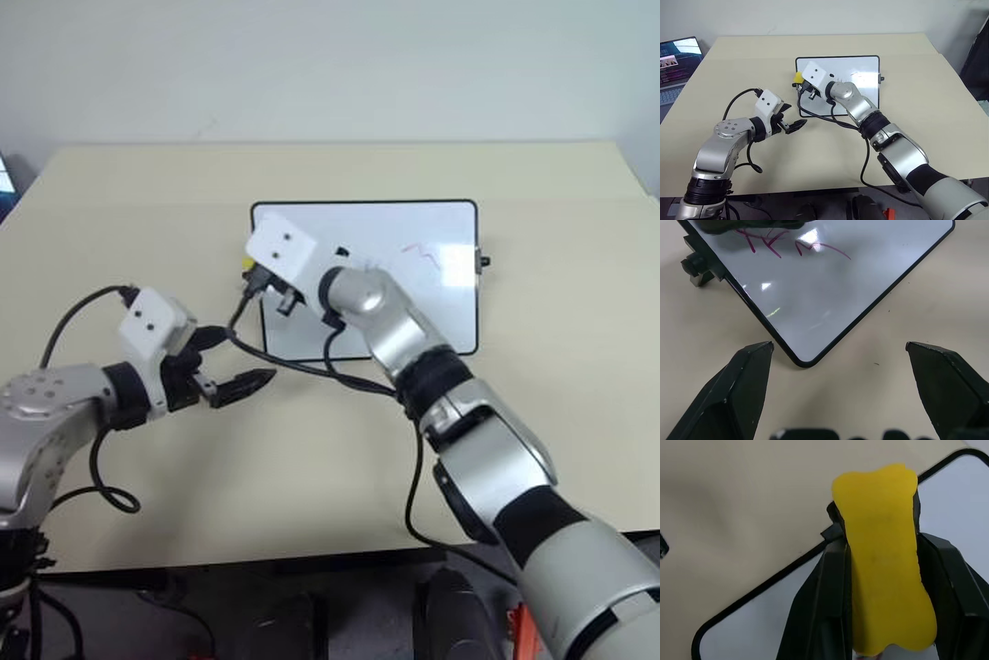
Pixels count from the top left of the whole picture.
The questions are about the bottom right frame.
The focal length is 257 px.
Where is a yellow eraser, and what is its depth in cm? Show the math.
Position in the image: (883, 554)
Edge pixels: (872, 471), (896, 644)
Apparent size = √((896 - 872)² + (644 - 471)²) = 175 px
True size ≈ 5.8 cm
Distance from the camera = focal length · true size / apparent size = 257 · 5.8 / 175 = 8.5 cm
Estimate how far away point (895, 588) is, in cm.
7.8
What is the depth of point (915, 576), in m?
0.079
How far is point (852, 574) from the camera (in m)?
0.080
